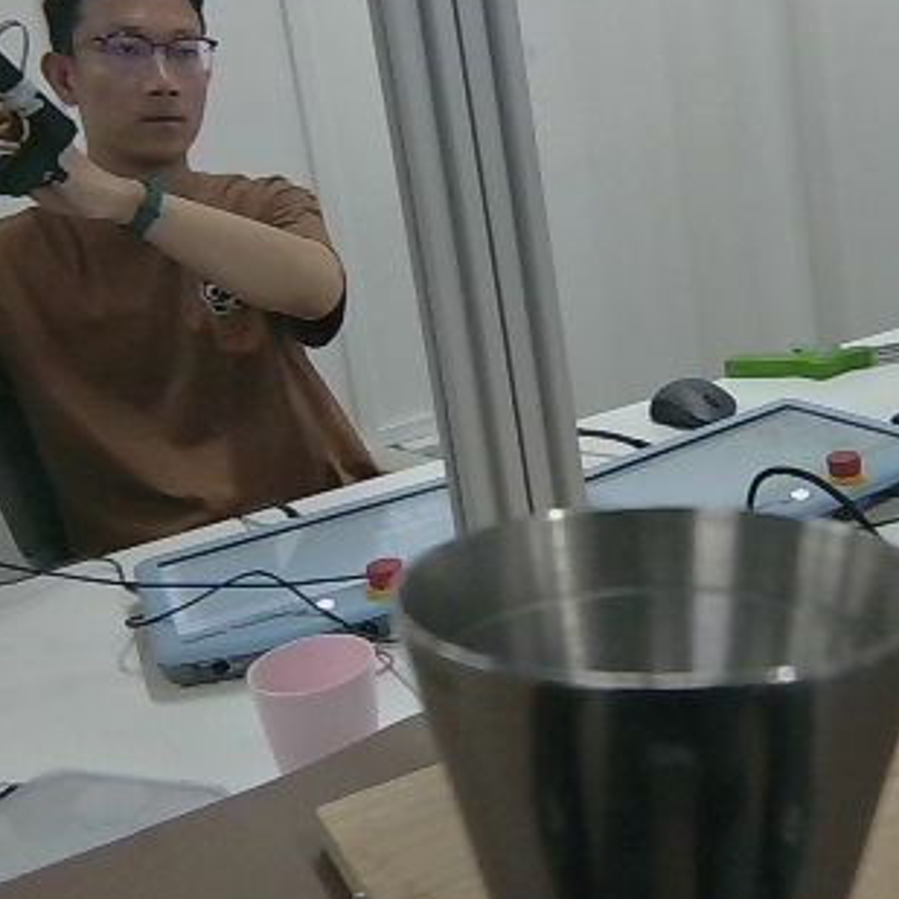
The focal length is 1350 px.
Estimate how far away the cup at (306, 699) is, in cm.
76.4
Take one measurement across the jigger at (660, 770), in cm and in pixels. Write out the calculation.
Physical size ≈ 3.6 cm
Edges: (449, 770), (885, 770)
Apparent size = 885 − 449 = 436 px
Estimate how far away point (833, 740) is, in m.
0.102
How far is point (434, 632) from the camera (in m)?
0.125
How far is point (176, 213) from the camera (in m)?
1.366
